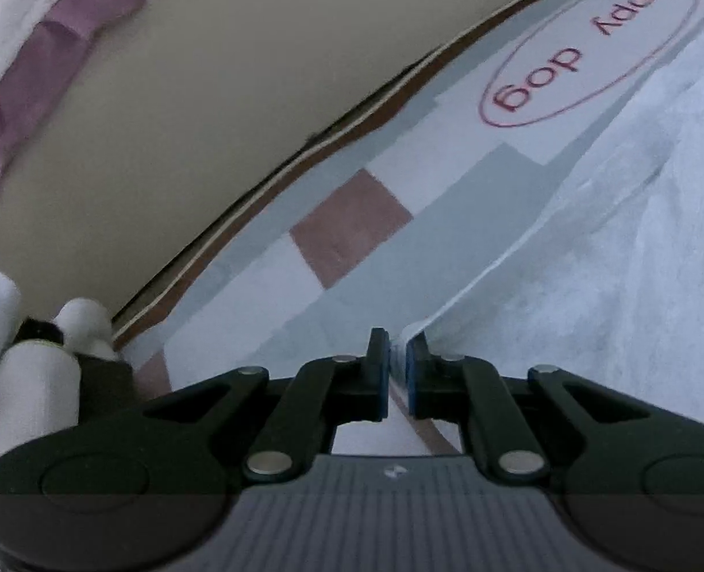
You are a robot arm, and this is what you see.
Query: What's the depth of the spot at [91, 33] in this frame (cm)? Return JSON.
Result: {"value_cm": 23.7}
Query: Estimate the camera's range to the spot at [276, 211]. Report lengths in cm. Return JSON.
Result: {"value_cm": 29.7}
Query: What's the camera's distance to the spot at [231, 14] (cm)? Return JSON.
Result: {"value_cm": 27.2}
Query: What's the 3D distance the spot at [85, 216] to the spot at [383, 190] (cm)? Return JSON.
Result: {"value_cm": 28.7}
